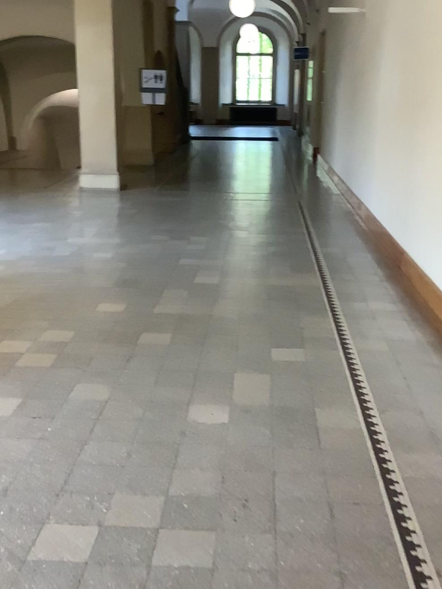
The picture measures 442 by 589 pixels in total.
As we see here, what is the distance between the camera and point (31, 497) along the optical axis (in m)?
2.63

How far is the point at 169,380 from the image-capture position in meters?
3.69

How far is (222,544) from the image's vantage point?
94.0 inches

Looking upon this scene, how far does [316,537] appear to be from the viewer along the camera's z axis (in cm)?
243

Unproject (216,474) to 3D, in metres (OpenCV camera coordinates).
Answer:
(-0.02, 0.70, 2.82)

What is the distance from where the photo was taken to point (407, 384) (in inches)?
146

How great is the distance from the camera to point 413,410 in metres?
3.39

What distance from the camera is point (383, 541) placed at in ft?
7.91

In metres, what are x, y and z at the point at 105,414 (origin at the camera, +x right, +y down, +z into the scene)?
(-0.53, 0.55, 3.30)

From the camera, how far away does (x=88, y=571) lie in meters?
2.24

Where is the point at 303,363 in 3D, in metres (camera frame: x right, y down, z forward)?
(0.45, 0.38, 3.96)

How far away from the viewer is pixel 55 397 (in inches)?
136
